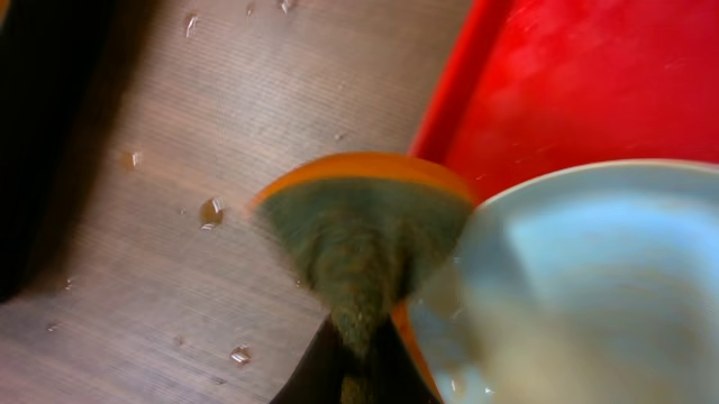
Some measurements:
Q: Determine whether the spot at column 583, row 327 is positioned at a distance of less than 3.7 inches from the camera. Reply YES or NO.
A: NO
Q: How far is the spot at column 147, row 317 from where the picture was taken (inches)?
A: 6.4 inches
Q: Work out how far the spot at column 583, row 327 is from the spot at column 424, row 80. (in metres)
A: 0.110 metres
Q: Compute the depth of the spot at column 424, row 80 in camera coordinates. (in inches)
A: 5.8 inches
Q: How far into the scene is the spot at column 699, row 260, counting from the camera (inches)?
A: 4.9 inches
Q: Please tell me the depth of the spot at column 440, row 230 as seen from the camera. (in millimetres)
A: 126 millimetres
